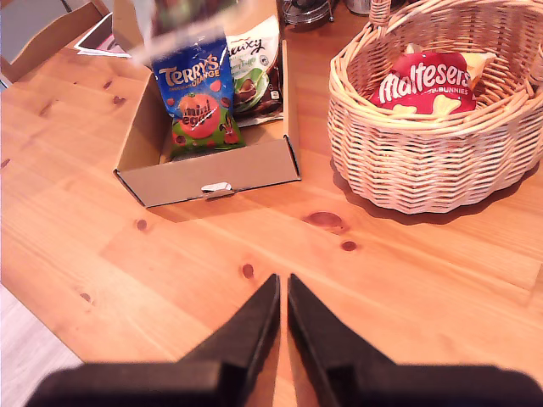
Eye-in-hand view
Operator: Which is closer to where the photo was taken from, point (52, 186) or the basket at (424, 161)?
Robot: basket at (424, 161)
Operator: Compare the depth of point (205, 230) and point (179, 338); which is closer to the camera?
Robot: point (179, 338)
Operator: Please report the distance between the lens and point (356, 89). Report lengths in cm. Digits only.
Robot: 39.5
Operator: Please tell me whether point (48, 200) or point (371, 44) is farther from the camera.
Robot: point (48, 200)
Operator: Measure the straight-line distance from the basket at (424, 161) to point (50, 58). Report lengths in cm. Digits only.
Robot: 87.8
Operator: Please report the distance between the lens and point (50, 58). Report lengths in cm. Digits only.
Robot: 85.1
